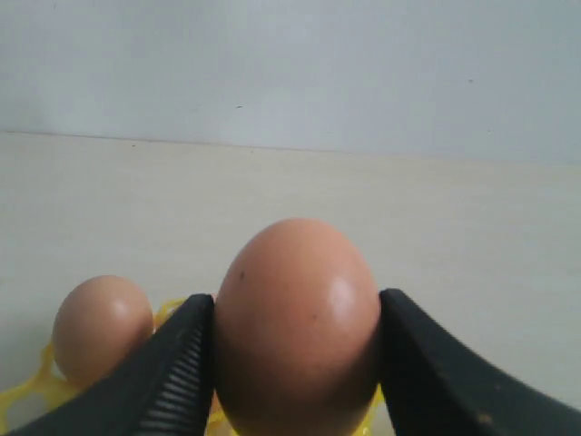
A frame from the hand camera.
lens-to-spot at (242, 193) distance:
38.9 cm
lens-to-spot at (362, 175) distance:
42.3 cm
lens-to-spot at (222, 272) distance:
30.8 cm
